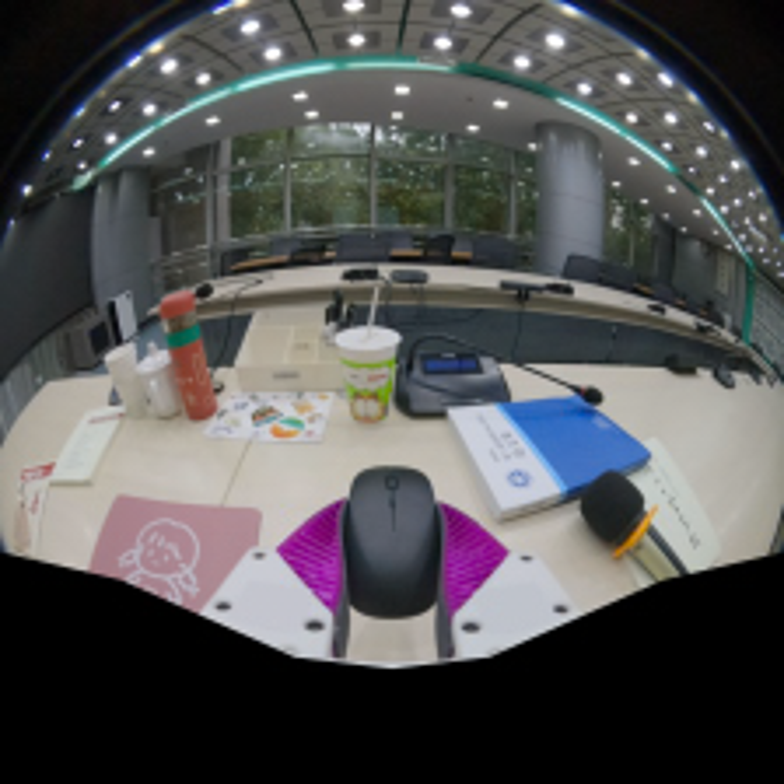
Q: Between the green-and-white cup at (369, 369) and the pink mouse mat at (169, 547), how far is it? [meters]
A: It's about 0.354 meters.
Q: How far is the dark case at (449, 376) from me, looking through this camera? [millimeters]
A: Estimated at 527 millimeters.
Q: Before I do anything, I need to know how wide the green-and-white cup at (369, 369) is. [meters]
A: Approximately 0.074 meters.
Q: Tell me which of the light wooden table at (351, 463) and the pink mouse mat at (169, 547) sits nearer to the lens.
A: The pink mouse mat.
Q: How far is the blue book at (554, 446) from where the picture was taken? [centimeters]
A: 38.5 centimeters.
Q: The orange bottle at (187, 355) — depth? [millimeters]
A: Close to 414 millimeters.
